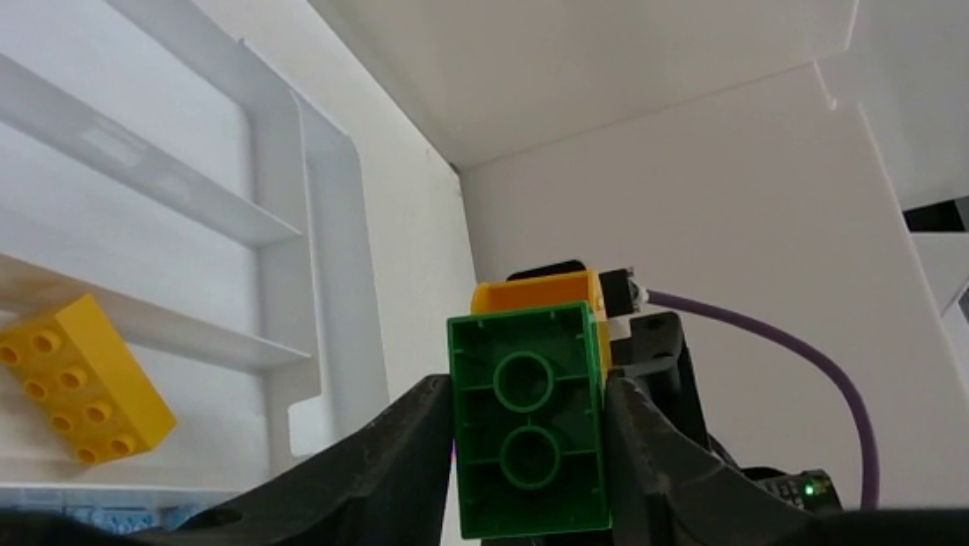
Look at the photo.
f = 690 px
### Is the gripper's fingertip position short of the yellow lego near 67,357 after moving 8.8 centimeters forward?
nope

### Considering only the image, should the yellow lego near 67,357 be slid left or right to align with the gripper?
right

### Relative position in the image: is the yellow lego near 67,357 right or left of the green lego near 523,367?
left

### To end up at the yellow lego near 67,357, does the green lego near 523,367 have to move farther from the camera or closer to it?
farther

